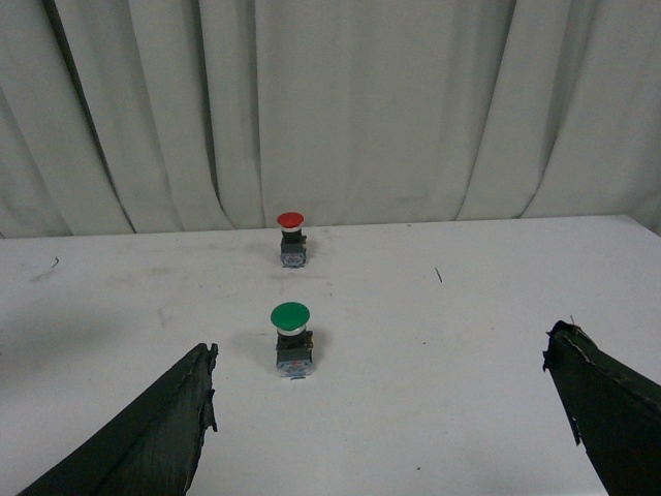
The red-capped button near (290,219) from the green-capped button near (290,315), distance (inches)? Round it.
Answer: 8 inches.
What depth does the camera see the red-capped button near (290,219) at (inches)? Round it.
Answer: 23 inches.
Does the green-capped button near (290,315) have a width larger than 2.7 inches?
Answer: No.
